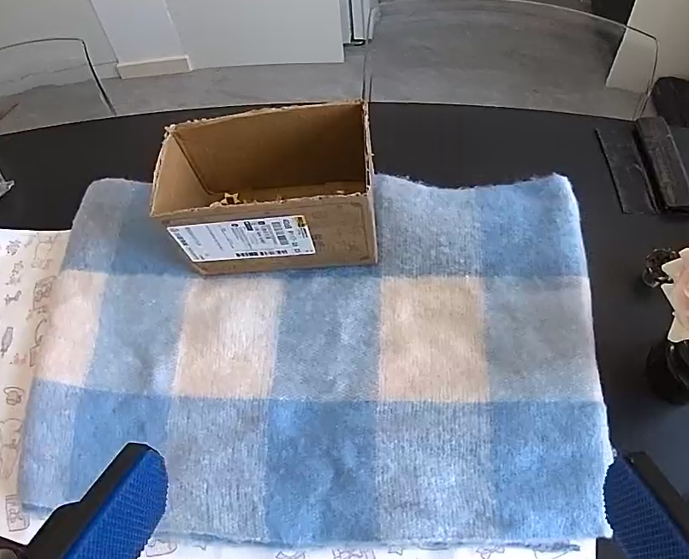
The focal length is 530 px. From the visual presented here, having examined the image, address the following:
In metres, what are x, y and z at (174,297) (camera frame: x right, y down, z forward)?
(-0.180, 0.018, 0.538)

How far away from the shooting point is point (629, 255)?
0.551 m

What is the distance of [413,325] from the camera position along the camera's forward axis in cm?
50.5

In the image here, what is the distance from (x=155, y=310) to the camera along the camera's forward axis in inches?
21.02

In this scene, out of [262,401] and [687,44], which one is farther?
[687,44]

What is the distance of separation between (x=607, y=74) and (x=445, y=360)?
1735mm

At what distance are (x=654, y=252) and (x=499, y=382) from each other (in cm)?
23.7

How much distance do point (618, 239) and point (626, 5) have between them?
1389mm

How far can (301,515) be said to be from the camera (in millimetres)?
427

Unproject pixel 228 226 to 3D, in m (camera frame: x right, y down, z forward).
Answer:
(-0.102, -0.048, 0.458)

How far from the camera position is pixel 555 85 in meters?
1.693

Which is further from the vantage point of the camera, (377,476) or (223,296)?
(223,296)

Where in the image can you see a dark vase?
(685, 373)

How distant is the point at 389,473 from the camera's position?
1.433 ft

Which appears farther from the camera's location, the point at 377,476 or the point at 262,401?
the point at 262,401

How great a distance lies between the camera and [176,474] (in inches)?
17.60

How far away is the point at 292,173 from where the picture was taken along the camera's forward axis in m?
0.560

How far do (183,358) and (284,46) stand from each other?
5.106ft
